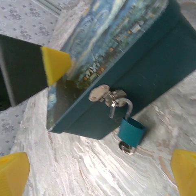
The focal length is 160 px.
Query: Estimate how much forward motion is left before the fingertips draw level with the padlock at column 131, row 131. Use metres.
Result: Roughly 0.059 metres.
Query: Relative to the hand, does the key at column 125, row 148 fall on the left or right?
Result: Right.
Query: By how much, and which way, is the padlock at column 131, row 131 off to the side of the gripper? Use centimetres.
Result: 3.2 centimetres to the right.
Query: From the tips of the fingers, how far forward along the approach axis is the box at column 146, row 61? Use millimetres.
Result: Roughly 58 millimetres.
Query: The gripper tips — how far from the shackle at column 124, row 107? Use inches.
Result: Roughly 3.4 inches.
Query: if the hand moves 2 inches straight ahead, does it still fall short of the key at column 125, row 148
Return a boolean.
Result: True
